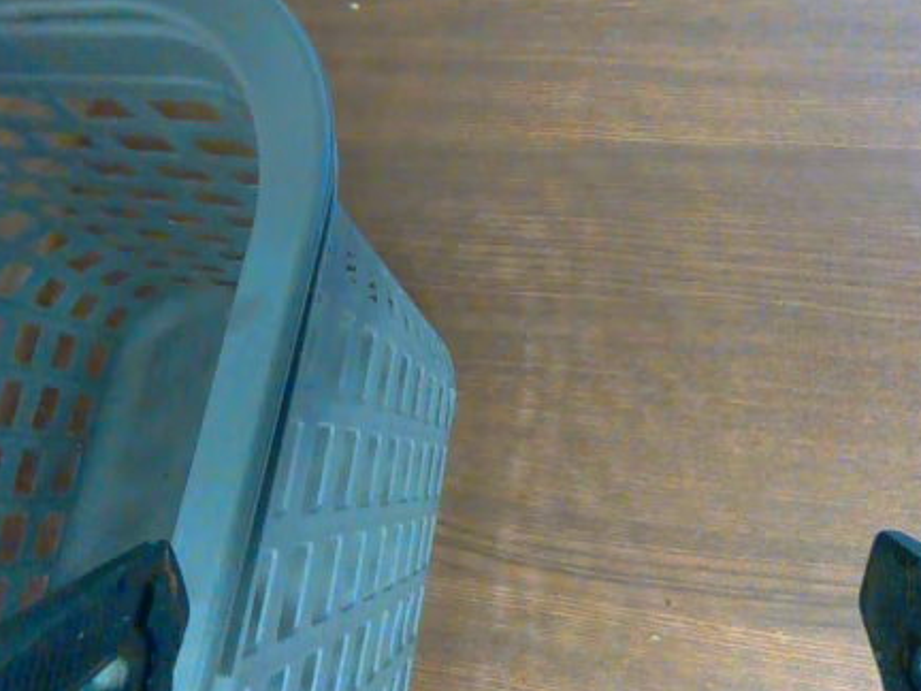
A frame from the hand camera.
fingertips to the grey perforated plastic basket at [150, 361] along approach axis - 12.8 in
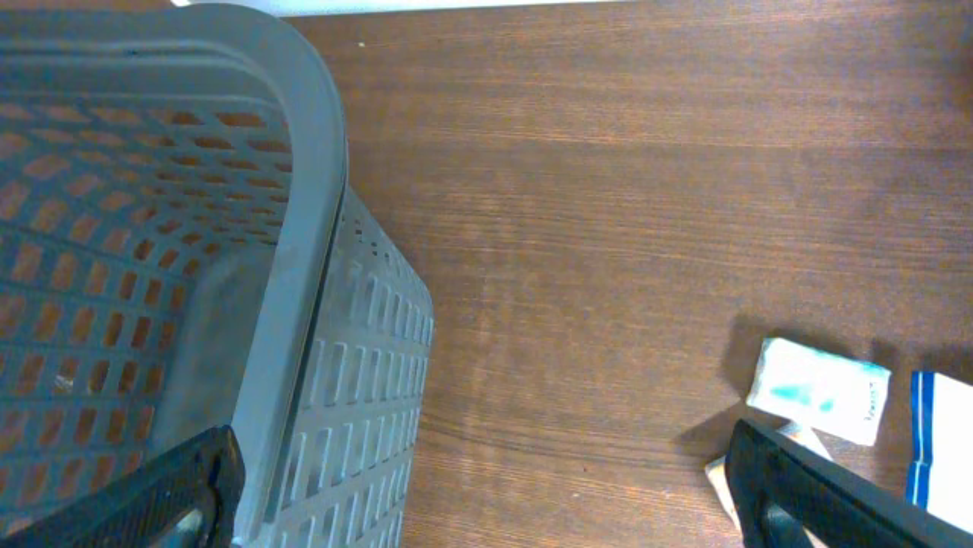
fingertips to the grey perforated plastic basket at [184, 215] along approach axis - 11.5 in
